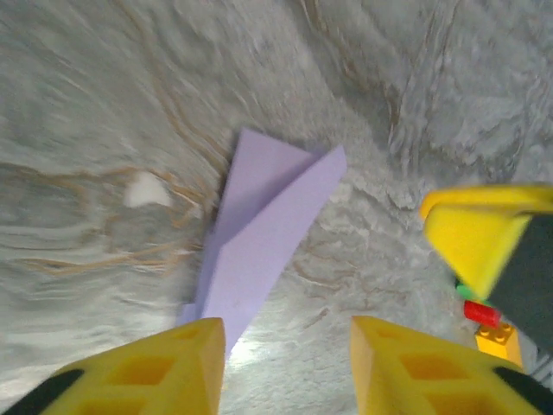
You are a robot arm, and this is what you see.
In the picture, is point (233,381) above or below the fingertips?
below
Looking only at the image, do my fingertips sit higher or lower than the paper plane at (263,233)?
lower
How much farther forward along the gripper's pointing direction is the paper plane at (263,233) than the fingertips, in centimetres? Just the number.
11.1
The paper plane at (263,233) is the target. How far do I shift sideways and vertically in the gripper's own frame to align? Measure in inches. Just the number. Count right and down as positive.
-0.5, 1.2
